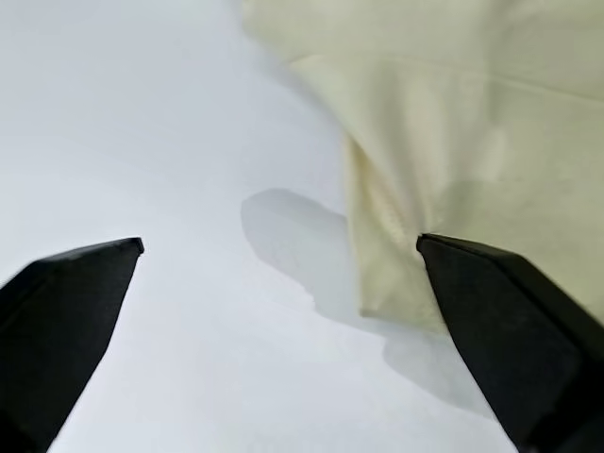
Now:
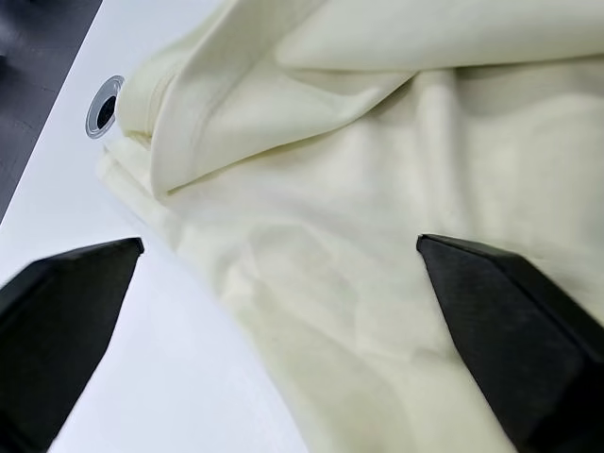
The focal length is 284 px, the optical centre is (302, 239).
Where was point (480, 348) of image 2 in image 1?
on the gripper
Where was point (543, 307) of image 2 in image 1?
on the gripper
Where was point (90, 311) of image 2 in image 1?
on the gripper
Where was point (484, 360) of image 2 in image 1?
on the gripper
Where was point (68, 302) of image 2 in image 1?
on the gripper
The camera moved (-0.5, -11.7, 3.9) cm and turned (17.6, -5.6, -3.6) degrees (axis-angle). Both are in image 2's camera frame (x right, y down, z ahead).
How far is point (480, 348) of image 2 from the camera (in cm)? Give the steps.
Same point in image 1: it moves with the camera, so can't triangulate
Depth by eye ≈ 6.8 cm
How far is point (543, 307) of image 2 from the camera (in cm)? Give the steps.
Same point in image 1: it moves with the camera, so can't triangulate
Depth by eye ≈ 5.3 cm
